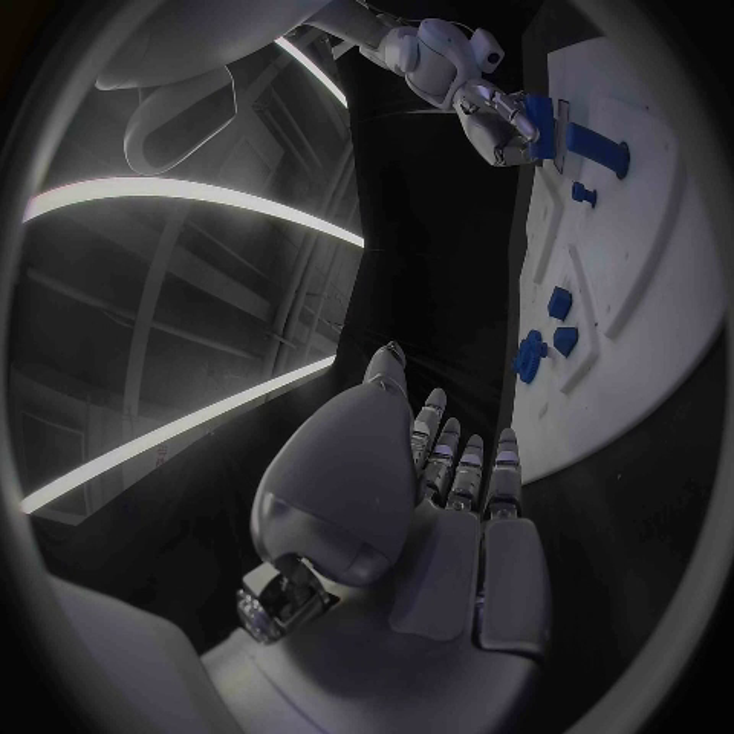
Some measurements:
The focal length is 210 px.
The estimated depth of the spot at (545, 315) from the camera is 0.188 m.
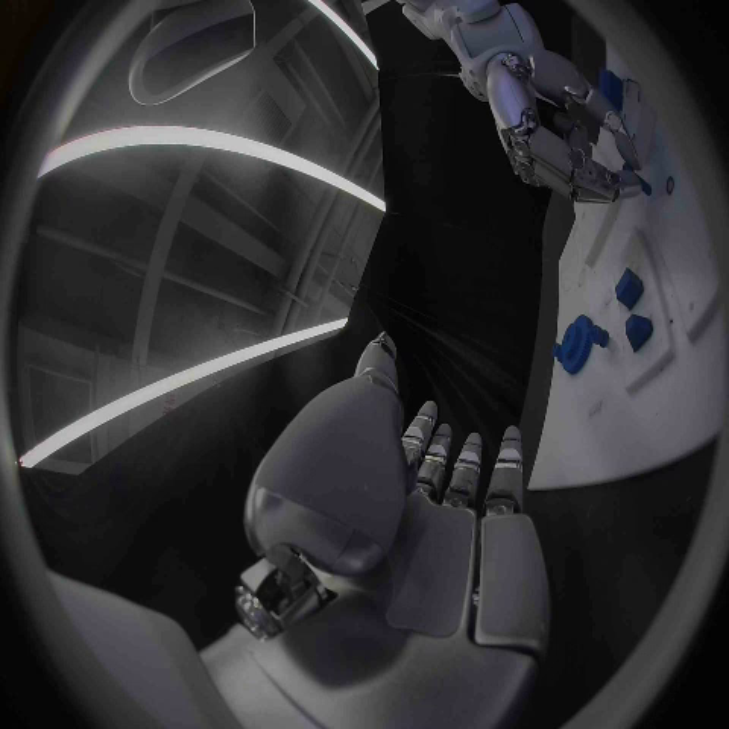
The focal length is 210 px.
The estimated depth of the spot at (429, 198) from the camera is 1.143 m.
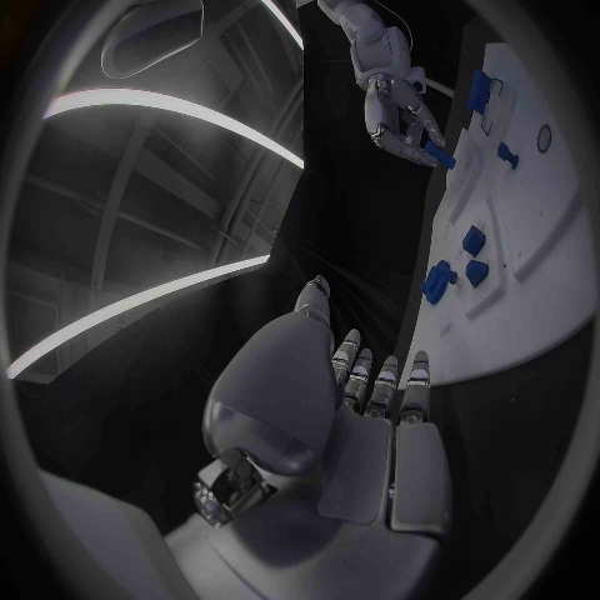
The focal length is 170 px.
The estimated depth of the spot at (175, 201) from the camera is 1.508 m.
